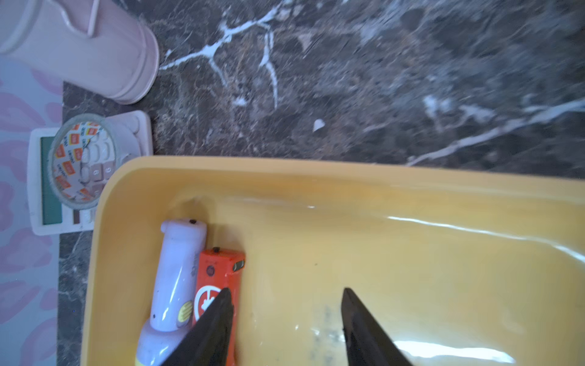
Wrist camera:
If I'm looking through this camera, how far away is the spot at pixel [405, 152]? In mm, please. A rough figure will do. Number only. 159
From where this photo was taken, how far away is the red flashlight at pixel [218, 269]? In mm, please. A rough figure will do. Number only. 172
Estimate depth: the lilac flashlight at pixel [177, 275]. In mm, please. A rough figure will do. Number only. 180
I'd like the distance from the camera to the yellow storage box at pixel [347, 240]. In mm, please. A rough figure will do. Number only. 166
What's the depth of the spot at pixel [448, 31] in this frame? In mm, please. A rough figure will do. Number only. 153
how far away is the red flashlight at pixel [218, 269] from the spot at pixel [79, 66]
In mm, please. A rough figure will do. Number only. 217
I'm trying to figure out if the spot at pixel [79, 66] or the spot at pixel [393, 163] is closer to the camera. Which? spot at pixel [393, 163]
What's the z-distance of the spot at pixel [251, 204] from the camera? In mm, please. A rough figure will do. Number only. 193
